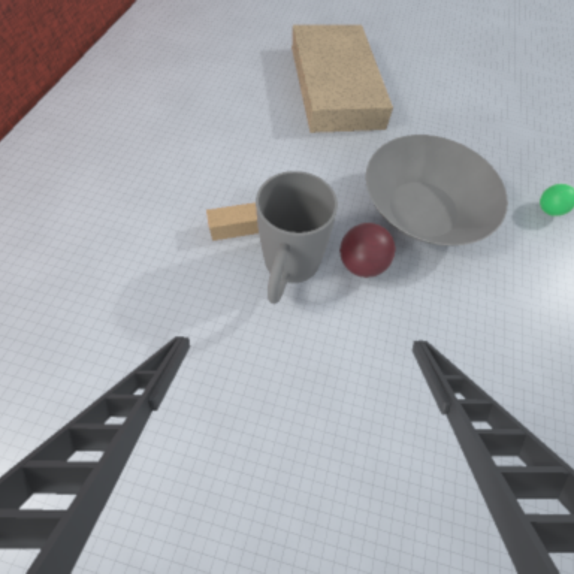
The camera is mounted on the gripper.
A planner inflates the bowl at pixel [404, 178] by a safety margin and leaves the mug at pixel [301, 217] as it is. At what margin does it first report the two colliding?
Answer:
60 mm.
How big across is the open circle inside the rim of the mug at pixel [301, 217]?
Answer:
66 mm.
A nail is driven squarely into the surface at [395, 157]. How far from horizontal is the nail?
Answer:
42 deg.
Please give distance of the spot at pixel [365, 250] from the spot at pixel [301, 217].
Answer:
80 mm.
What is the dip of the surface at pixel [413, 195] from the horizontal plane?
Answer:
0 deg.
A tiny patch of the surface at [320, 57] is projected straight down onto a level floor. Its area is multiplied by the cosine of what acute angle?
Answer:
0 deg.
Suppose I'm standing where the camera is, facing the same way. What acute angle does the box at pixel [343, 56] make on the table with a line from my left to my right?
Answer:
83 deg.
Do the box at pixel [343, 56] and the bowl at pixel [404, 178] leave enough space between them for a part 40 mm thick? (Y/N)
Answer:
Y.
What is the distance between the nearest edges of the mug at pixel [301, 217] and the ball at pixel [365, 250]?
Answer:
15 mm.
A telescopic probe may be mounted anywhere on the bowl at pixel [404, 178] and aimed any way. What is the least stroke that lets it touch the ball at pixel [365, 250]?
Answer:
9 mm.
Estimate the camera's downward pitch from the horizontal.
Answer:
63 deg.
